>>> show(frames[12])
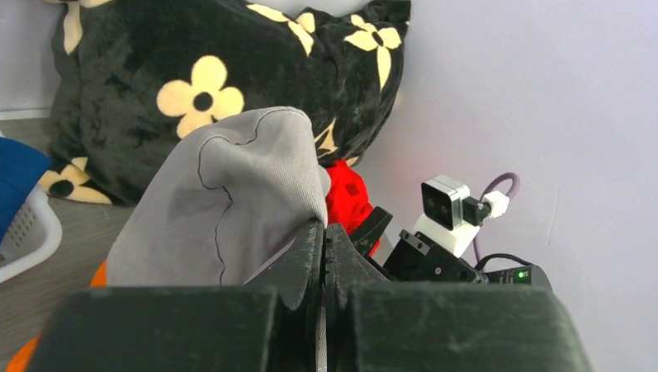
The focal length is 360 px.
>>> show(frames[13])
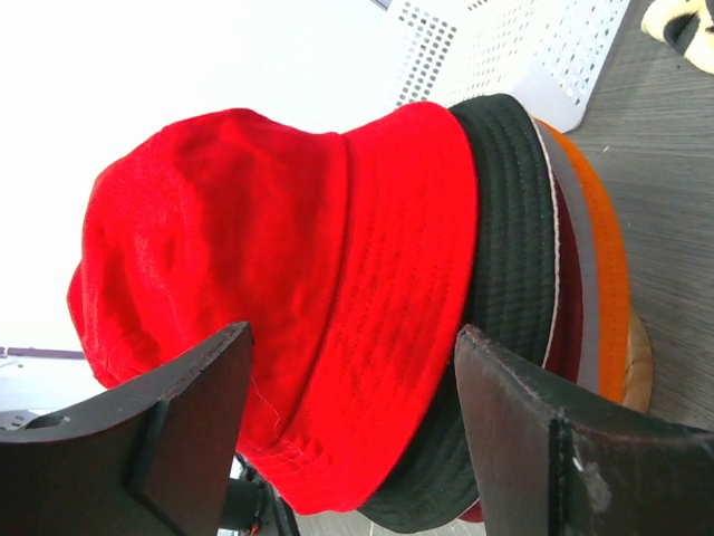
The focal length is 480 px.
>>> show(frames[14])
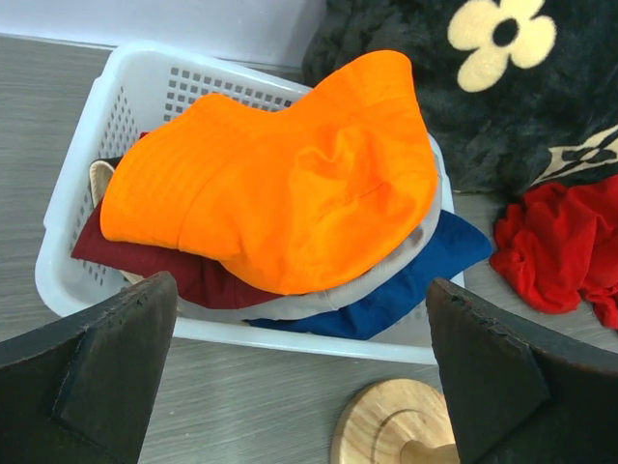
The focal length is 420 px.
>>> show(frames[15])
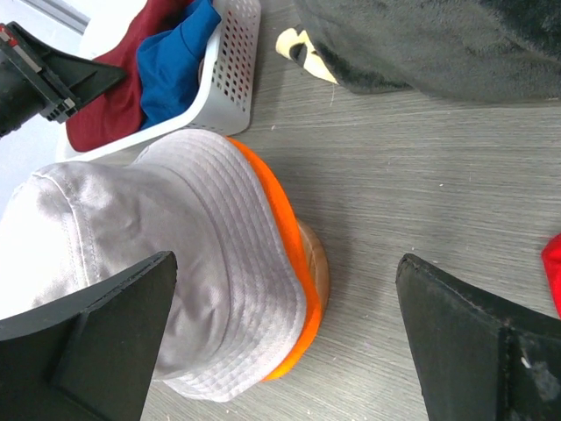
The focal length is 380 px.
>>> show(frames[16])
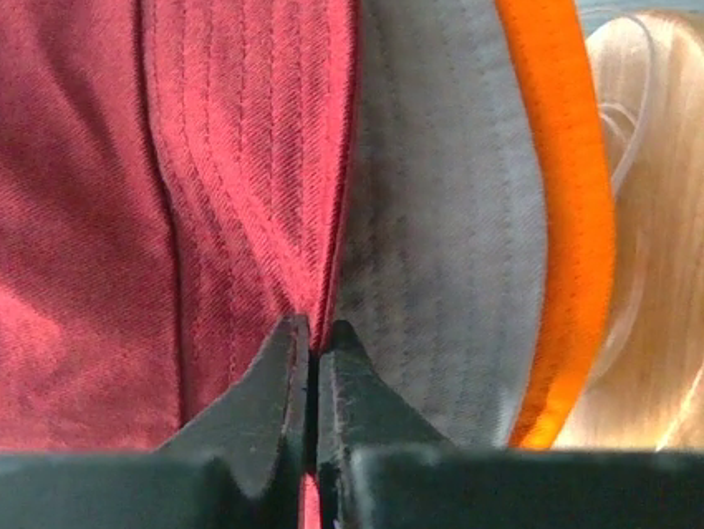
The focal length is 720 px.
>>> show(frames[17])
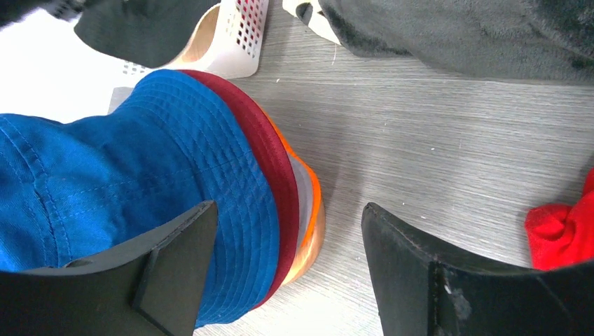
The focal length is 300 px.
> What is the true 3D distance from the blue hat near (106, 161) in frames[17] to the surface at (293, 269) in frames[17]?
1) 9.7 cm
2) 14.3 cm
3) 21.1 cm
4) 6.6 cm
3
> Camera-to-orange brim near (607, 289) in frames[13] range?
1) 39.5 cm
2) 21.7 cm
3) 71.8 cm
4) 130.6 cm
2
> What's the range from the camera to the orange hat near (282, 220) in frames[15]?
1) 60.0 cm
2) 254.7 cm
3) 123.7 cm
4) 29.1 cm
4
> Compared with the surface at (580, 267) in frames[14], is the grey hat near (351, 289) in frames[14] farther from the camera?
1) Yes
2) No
2
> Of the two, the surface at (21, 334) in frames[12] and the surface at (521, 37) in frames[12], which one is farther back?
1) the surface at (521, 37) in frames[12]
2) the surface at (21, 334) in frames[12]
1
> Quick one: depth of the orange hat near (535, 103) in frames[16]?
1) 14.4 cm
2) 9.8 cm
1
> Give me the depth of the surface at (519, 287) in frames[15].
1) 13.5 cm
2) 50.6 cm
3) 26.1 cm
3
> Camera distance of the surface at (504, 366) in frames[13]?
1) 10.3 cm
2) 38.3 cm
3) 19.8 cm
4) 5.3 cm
1
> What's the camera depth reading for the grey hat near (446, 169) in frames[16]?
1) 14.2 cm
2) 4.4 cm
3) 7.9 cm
1
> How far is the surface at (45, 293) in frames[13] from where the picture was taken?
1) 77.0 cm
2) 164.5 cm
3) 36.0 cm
1
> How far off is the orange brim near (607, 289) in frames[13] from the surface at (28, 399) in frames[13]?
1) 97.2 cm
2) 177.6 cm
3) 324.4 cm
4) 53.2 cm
4
